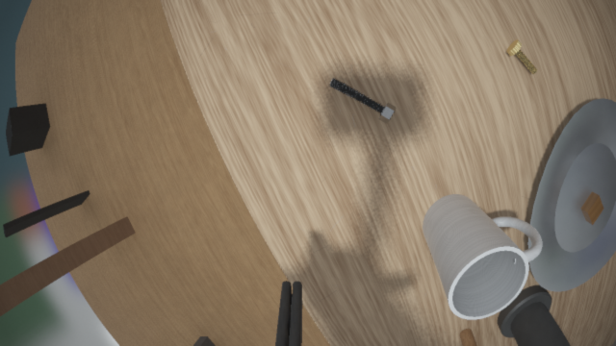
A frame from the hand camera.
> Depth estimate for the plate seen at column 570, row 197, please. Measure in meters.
The camera is 0.180 m from the plate seen at column 570, row 197.
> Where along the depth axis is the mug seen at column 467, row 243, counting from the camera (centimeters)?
It's roughly 14.4 cm from the lens.
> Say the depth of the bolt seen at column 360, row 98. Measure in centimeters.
That's 21.5 cm.
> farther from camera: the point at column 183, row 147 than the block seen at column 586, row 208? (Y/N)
Y
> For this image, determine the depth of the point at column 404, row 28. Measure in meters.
I'd say 0.198 m.
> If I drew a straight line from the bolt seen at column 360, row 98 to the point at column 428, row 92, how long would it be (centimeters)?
Roughly 6.7 cm in a straight line.
